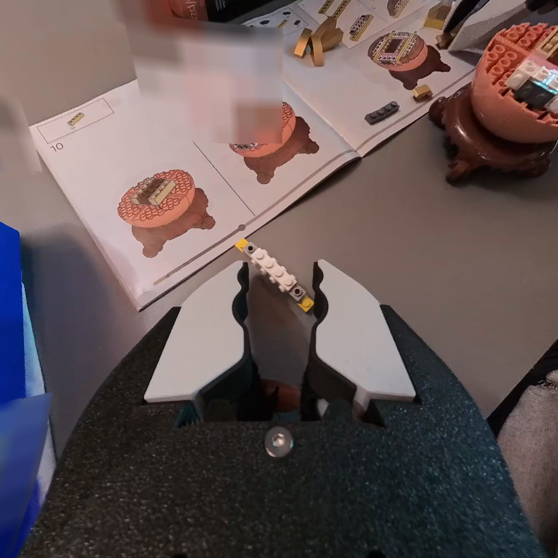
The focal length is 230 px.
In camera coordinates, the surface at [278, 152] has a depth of 179 millimetres.
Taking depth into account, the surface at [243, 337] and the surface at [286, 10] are 318 millimetres apart.
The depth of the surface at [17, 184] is 170 millimetres.
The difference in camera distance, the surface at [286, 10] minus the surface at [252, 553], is 190 millimetres.
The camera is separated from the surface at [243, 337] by 79 millimetres.
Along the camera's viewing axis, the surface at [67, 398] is 134 millimetres out.
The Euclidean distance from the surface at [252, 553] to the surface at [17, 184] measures 254 millimetres.
